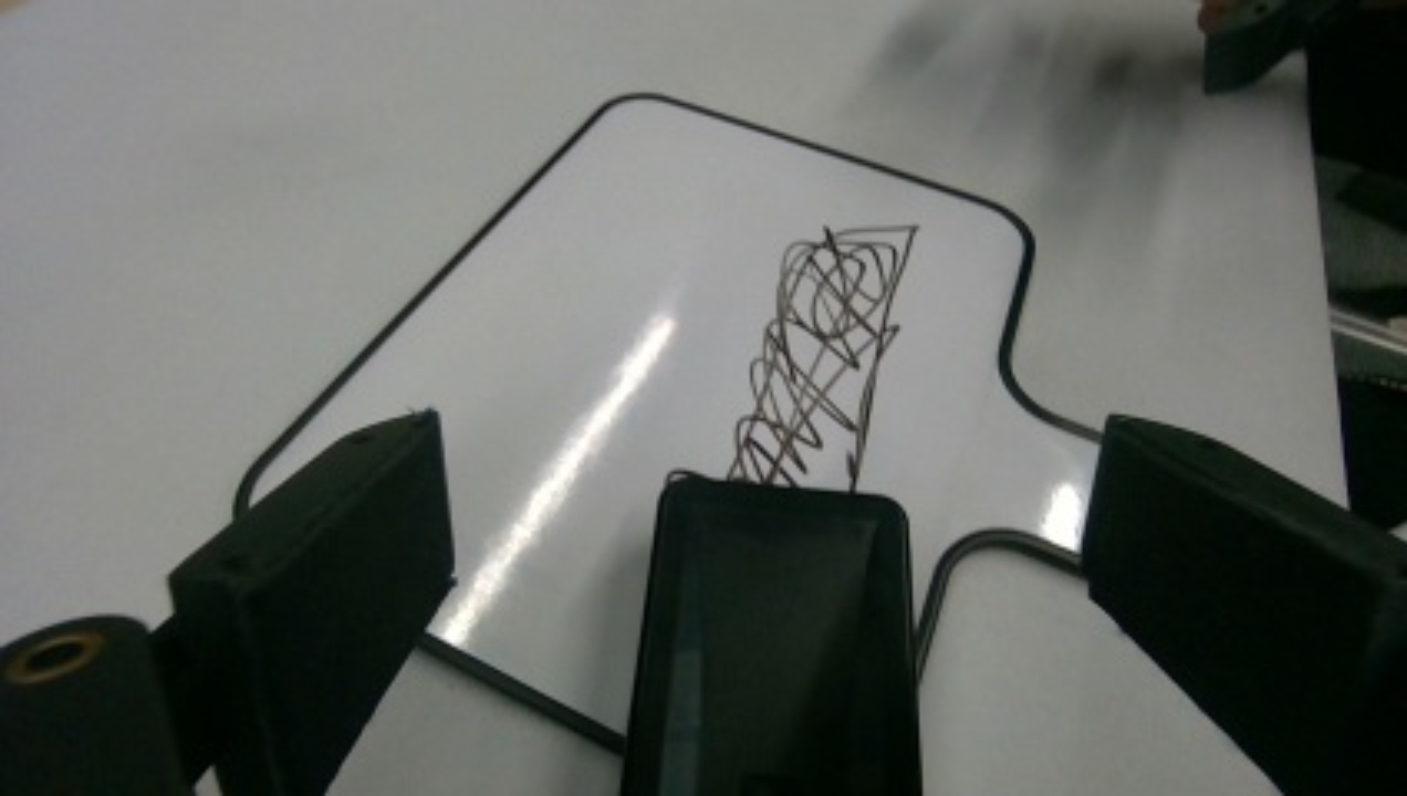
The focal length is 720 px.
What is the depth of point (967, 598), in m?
0.169
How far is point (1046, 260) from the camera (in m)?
0.241
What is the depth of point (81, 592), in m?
0.162
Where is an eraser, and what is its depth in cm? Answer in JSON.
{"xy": [771, 648], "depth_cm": 12.7}
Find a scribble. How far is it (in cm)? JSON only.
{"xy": [831, 333], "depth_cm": 21.2}
